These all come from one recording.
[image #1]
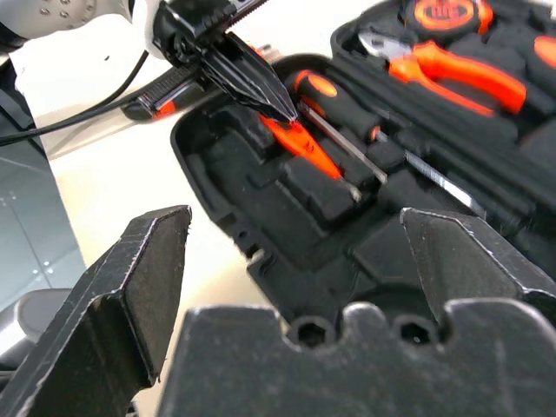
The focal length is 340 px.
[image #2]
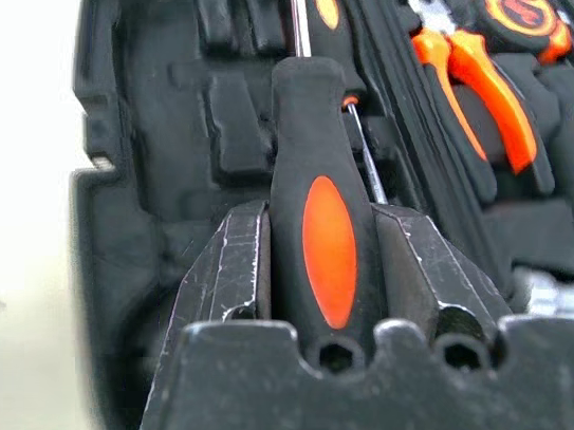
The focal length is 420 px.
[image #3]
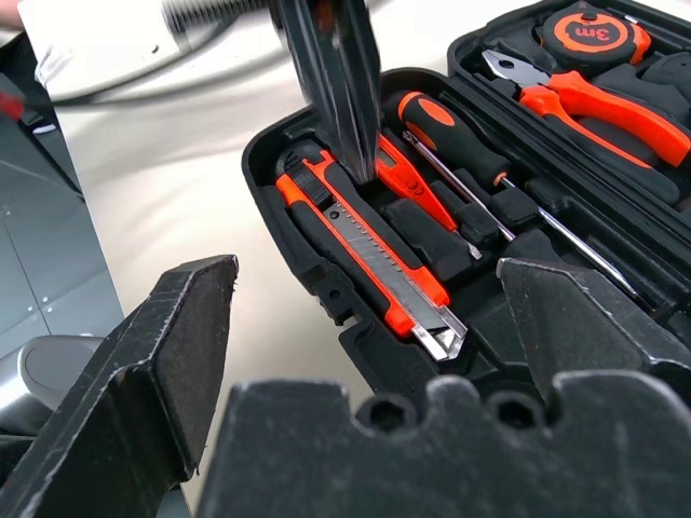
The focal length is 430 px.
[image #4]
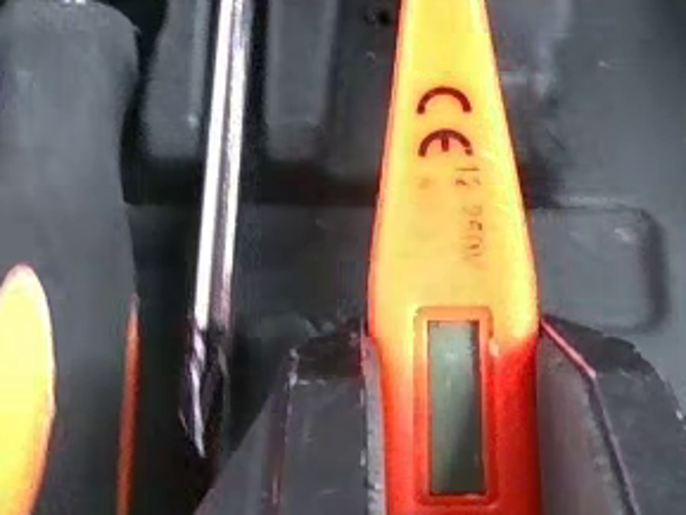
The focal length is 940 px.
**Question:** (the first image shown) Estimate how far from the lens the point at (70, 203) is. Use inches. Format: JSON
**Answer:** {"answer_in": 10.5}

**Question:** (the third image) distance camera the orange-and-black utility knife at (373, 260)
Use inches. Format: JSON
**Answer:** {"answer_in": 7.9}

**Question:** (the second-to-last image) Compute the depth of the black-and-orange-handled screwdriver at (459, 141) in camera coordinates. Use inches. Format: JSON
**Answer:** {"answer_in": 9.4}

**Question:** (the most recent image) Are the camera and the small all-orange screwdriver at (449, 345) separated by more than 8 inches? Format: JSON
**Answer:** {"answer": false}

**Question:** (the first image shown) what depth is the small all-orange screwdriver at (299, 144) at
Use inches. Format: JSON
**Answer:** {"answer_in": 9.0}

